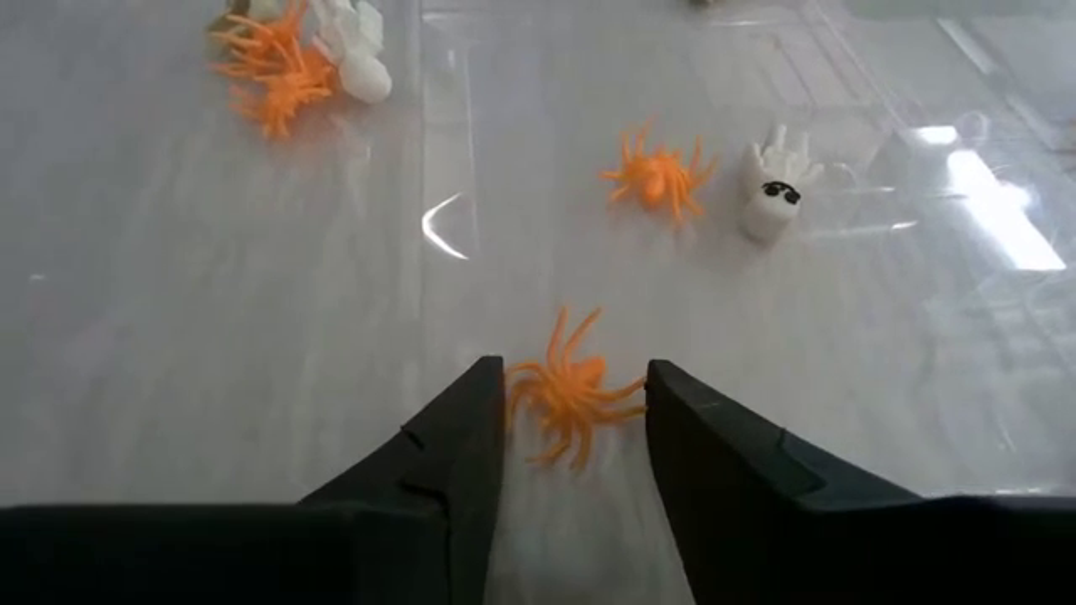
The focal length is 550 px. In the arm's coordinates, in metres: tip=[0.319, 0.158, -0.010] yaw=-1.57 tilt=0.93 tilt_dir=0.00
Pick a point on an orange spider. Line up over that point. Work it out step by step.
Orange spider: at (572, 400)
Going straight down, the gripper lands at: (585, 396)
Offset right in the image ≈ -0.003 m
Offset up in the image ≈ 0.000 m
Image right, in the arm's axes = (cos(yaw), sin(yaw)) = (cos(-1.57), sin(-1.57)) = (0.001, -1.000)
Image up, in the arm's axes = (-sin(yaw), cos(yaw)) = (1.000, 0.001)
Move = offset right * image right + offset up * image up = -0.003 * (0.001, -1.000) + 0.000 * (1.000, 0.001) = (0.000, 0.003) m
Target = tip + move = (0.319, 0.158) + (0.000, 0.003) = (0.319, 0.161) m
Distance to move = sqrt(0.000^2 + 0.003^2) = 0.003 m
Already lined up (within 0.02 m)? 0.003 < 0.02, so yes
